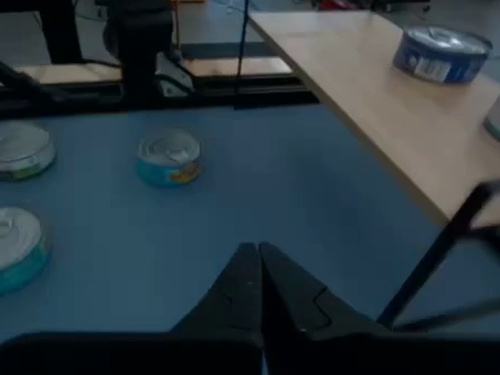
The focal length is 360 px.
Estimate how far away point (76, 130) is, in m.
0.521
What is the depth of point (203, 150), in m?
0.502
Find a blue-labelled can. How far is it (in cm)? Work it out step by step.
Pixel: (168, 149)
Edges: (138, 158), (199, 158)
Size in pixels = 199 - 138 = 61 px
True size: about 7.3 cm
Depth = focal length * true size / size in pixels = 360 * 7.3 / 61 = 43.1 cm
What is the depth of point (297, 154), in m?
0.506
